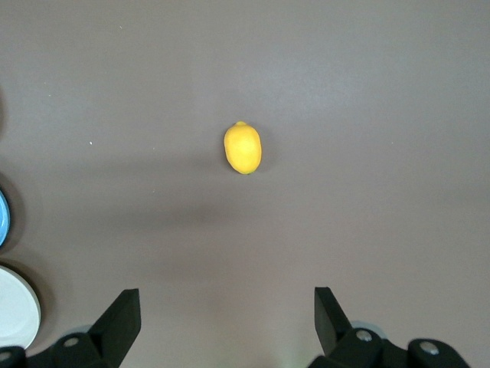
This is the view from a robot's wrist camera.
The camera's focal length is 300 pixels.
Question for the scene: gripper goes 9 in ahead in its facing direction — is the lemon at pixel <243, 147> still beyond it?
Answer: yes
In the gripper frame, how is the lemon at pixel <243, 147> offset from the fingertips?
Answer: right by 0.3 in, up by 3.3 in and forward by 13.4 in
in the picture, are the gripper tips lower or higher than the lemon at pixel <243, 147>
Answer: lower
